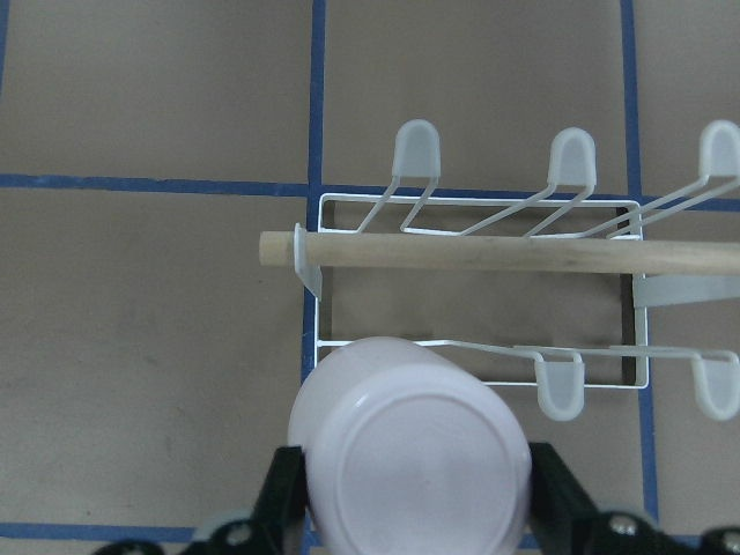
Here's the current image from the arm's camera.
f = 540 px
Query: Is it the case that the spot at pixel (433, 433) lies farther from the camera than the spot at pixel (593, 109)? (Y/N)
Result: N
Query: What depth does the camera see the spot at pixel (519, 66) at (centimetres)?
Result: 40 cm
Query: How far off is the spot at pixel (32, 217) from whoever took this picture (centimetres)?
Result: 38 cm
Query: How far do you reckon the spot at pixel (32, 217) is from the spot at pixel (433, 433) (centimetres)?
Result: 36 cm
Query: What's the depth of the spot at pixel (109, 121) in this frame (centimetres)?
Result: 39 cm
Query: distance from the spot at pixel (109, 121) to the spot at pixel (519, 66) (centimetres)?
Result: 31 cm
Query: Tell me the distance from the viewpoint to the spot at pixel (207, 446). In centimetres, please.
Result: 36 cm
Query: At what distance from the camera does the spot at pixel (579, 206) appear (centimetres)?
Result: 39 cm
